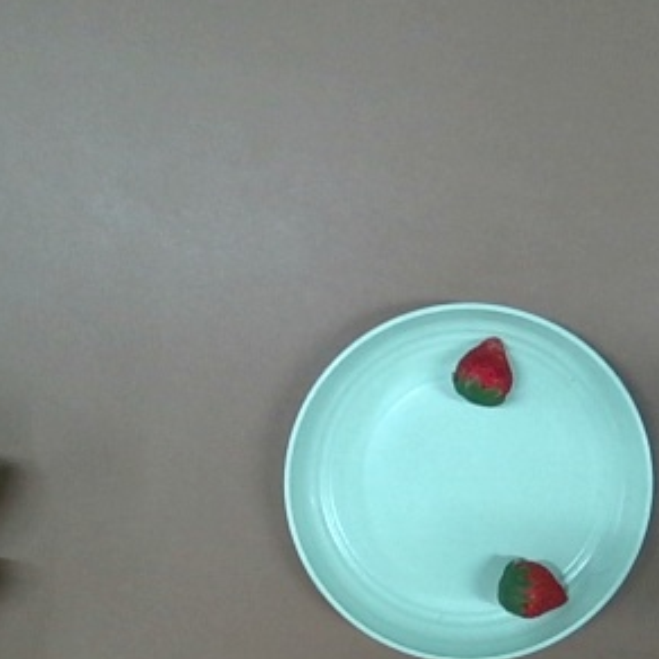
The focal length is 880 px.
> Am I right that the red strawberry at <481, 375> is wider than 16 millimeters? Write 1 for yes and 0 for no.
1
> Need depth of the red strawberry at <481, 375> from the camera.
456 millimeters
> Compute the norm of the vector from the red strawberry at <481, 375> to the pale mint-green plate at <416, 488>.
79 millimeters
